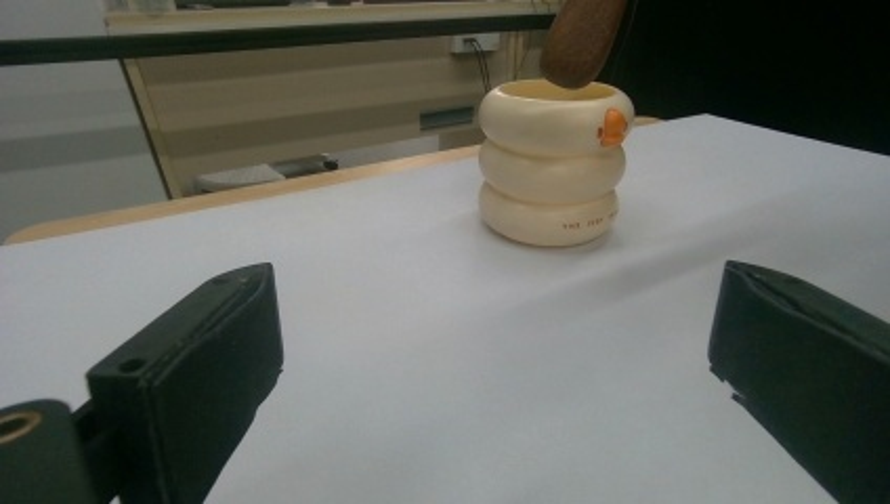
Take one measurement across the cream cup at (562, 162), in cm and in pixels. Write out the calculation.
Physical span ≈ 9.4 cm
Edges: (479, 162), (624, 162)
Apparent span = 624 − 479 = 145 px
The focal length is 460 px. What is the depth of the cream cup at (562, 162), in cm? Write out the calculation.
Depth = focal length × physical span / apparent span = 460 × 9.4 / 145 = 29.8 cm
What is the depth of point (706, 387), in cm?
20.2
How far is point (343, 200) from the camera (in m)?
0.393
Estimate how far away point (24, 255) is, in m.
0.315
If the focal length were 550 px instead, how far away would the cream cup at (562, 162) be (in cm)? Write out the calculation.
Depth = focal length × physical span / apparent span = 550 × 9.4 / 145 = 35.7 cm
